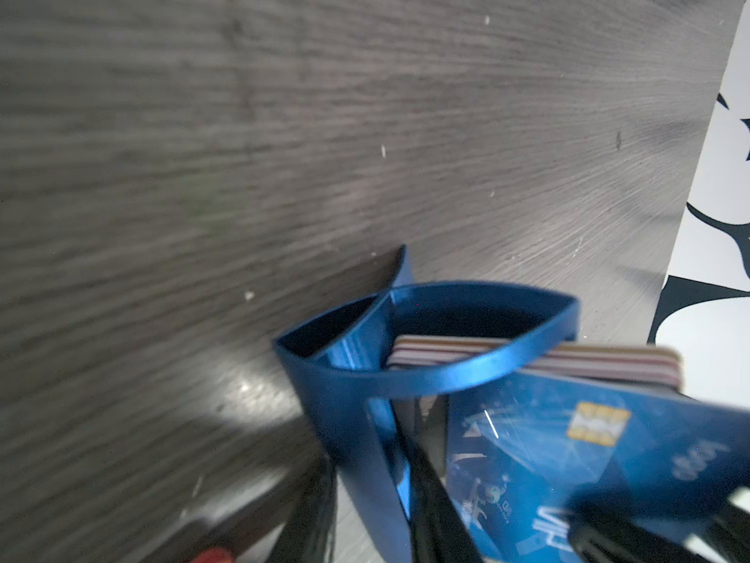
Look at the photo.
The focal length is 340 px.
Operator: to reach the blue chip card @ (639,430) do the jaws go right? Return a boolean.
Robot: True
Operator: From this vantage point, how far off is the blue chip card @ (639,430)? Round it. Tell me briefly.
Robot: It's 3 in away.
